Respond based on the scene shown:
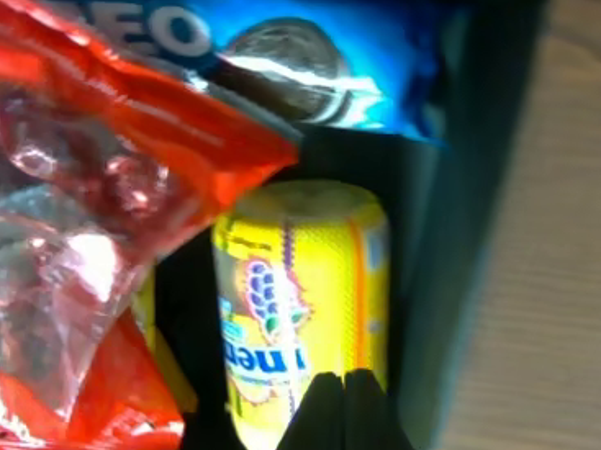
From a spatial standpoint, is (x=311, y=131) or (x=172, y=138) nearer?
(x=172, y=138)

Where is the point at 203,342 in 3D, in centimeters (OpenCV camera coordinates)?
(-4.0, 5.0, 22.9)

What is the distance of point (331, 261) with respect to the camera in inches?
6.04

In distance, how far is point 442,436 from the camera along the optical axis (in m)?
0.241

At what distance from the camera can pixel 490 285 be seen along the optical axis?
213 mm

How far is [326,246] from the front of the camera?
153 mm

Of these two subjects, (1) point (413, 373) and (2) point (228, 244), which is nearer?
(2) point (228, 244)

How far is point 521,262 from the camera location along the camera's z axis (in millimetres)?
208

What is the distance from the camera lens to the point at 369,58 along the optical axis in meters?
0.142

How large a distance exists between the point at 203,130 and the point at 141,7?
0.039 meters

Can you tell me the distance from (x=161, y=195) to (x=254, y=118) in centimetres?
3.1

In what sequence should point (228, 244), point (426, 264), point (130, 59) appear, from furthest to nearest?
point (426, 264), point (228, 244), point (130, 59)

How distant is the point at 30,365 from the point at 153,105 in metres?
0.083

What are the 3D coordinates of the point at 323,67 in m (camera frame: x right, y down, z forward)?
(0.007, -0.043, 0.145)

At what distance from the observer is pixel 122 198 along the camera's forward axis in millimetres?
136

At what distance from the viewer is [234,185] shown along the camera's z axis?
13.9cm

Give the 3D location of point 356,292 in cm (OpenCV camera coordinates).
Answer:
(1.7, 2.0, 15.9)

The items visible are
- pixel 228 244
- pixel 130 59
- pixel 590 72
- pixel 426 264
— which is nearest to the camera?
pixel 130 59

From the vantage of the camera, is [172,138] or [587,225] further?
[587,225]

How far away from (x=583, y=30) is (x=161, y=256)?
15.8 cm

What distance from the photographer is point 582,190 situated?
19.5 centimetres

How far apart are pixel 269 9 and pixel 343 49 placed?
0.074 feet

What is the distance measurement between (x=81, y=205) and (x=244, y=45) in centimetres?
6.0
